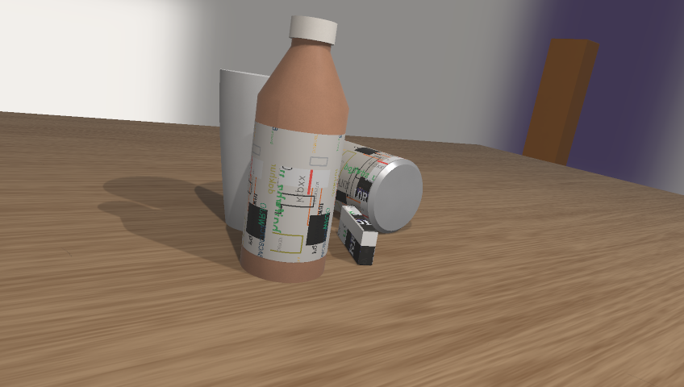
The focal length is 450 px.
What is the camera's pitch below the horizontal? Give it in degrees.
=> around 14 deg
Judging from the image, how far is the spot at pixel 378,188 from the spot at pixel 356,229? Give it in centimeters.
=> around 6.3 cm
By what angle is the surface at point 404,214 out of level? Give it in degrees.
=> around 90 deg
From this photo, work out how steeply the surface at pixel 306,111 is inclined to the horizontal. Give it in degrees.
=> around 90 deg
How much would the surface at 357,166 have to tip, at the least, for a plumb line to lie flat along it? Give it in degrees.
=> around 38 deg
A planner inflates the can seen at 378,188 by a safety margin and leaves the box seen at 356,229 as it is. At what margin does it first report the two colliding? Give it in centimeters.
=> around 1.1 cm
